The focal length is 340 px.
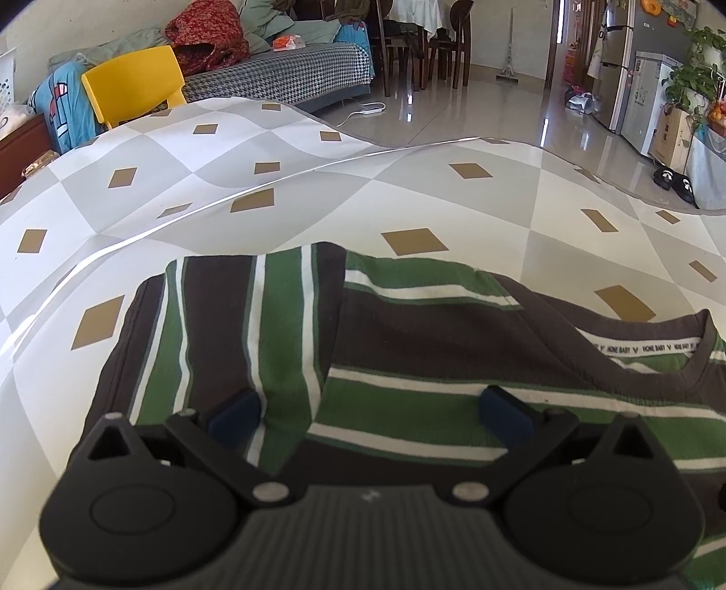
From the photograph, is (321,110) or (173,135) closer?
(173,135)

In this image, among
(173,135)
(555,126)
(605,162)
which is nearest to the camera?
(173,135)

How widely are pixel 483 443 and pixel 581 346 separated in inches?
3.00

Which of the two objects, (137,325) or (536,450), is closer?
(536,450)

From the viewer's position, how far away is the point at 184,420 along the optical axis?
0.084 metres

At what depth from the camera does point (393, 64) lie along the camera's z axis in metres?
1.844

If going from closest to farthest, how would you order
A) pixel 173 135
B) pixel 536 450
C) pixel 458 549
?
1. pixel 458 549
2. pixel 536 450
3. pixel 173 135

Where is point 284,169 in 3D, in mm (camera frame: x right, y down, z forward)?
(-146, -244, 526)

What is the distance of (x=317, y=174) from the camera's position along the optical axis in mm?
364

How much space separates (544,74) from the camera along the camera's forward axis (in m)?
3.154

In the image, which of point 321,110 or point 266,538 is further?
point 321,110

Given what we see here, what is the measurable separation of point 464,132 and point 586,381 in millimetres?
1556

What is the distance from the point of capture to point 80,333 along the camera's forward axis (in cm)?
18.7

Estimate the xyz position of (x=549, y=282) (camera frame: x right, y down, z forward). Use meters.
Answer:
(0.128, -0.021, 0.217)

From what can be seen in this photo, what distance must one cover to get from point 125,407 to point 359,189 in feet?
0.935

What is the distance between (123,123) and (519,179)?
83.3 cm

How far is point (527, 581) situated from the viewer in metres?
0.035

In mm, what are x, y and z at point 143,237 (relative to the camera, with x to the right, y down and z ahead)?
(-231, -77, 283)

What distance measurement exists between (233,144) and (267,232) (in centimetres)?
38.6

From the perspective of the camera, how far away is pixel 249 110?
0.608 metres

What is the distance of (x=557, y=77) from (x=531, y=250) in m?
4.734

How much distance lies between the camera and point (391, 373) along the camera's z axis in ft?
0.479

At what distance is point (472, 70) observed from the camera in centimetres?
318.4
